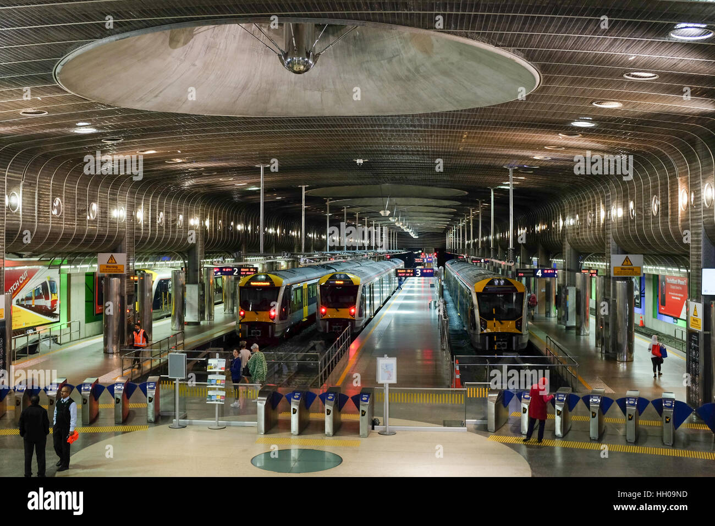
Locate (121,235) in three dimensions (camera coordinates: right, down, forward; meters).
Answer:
(-8.21, -0.95, 22.84)

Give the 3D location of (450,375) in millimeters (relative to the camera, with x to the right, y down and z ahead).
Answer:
(2387, 2880, 16828)

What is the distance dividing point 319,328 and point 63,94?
52.5 feet

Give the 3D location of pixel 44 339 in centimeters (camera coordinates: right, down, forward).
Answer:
(-1077, 264, 2259)

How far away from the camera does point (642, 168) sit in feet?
60.8

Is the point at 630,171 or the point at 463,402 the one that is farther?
the point at 630,171

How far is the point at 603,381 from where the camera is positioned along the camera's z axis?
1808 cm

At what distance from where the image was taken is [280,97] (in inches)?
542

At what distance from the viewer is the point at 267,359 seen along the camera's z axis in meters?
16.2

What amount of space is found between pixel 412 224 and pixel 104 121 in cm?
6184

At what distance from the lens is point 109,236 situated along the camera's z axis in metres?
22.1

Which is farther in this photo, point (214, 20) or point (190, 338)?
point (190, 338)

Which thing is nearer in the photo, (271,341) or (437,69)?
(437,69)

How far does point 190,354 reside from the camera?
16828 mm

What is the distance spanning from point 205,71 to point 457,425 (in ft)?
27.5

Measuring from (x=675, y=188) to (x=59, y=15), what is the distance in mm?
14345

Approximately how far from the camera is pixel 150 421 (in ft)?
43.4

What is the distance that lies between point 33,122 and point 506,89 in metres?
9.52

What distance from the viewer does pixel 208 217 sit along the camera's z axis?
31984mm

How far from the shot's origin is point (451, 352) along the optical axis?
23125mm

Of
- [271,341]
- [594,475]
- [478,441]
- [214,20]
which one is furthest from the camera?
[271,341]

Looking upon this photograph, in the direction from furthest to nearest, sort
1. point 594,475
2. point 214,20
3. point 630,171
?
point 630,171
point 594,475
point 214,20

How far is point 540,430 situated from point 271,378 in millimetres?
6886
